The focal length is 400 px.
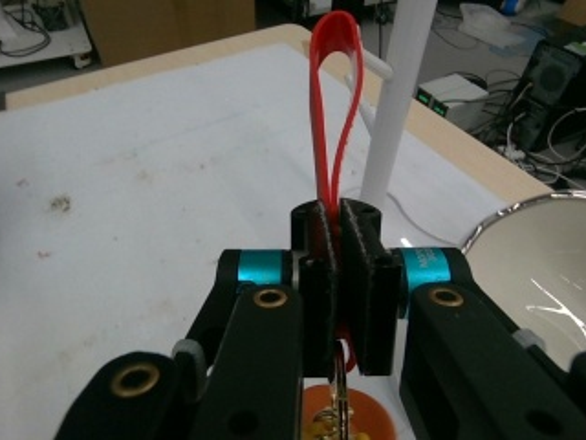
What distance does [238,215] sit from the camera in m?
0.34

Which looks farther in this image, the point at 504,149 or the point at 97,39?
the point at 97,39

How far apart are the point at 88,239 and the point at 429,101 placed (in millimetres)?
1308

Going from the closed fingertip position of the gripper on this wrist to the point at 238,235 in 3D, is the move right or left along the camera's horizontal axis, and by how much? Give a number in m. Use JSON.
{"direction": "left", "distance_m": 0.052}

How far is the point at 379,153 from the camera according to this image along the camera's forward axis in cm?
27.4

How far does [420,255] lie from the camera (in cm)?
8.6

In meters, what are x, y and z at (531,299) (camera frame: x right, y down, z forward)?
(0.146, 0.049, 0.242)

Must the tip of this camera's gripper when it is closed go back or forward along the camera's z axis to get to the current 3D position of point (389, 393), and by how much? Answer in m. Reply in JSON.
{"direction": "forward", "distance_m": 0.129}

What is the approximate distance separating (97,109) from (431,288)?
463mm

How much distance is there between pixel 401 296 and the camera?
82 millimetres

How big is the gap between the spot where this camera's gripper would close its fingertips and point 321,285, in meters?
0.03

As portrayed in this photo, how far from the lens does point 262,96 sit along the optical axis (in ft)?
1.53

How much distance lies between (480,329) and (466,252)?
0.534 feet

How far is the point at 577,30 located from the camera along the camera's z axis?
1.26 m

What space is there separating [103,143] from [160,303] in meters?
0.21

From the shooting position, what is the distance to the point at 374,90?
484 millimetres

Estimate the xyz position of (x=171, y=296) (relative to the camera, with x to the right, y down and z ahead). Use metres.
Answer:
(-0.087, 0.054, 0.285)

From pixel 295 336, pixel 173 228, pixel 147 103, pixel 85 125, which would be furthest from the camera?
pixel 147 103

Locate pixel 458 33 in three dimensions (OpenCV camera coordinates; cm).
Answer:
(85.2, -95.6, 203.8)

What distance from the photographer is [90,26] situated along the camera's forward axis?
1.68m

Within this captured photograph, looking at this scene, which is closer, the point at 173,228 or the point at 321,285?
the point at 321,285

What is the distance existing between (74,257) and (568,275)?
0.34 meters

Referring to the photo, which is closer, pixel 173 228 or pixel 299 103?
pixel 173 228

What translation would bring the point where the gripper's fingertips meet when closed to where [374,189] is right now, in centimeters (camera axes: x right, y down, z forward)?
(5.3, -2.9, 18.8)

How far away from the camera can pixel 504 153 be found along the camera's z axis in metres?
1.34

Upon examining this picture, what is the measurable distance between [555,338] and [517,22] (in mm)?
2396

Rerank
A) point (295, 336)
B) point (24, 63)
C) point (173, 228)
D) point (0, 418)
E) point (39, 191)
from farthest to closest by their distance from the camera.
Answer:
1. point (24, 63)
2. point (39, 191)
3. point (173, 228)
4. point (0, 418)
5. point (295, 336)
